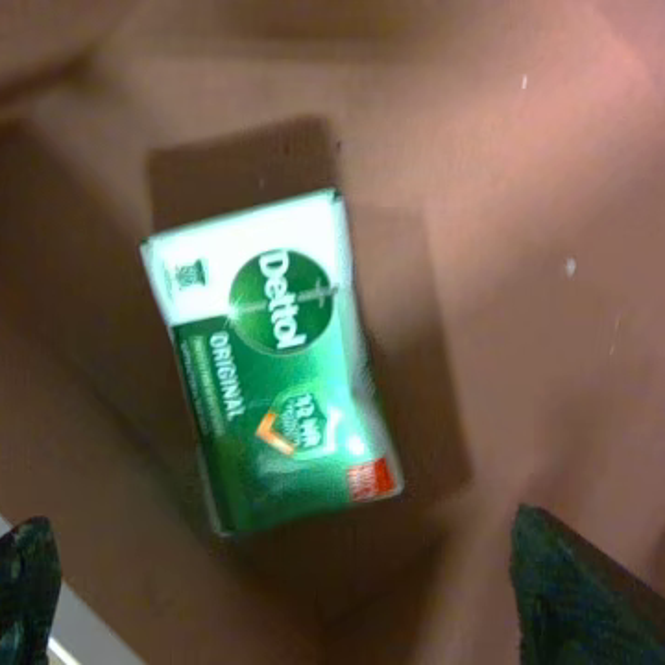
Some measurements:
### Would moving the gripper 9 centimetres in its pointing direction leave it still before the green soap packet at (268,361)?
No.

